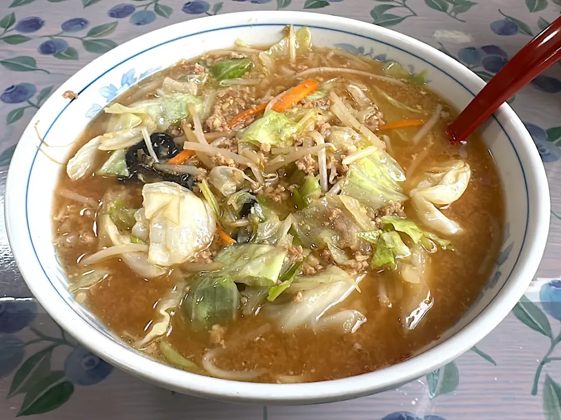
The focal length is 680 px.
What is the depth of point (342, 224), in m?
0.276
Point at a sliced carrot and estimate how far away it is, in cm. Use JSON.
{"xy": [402, 124], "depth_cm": 32.0}
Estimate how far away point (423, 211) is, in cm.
28.5
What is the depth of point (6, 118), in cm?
36.5
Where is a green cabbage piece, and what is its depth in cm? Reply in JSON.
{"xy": [160, 108], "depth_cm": 31.7}
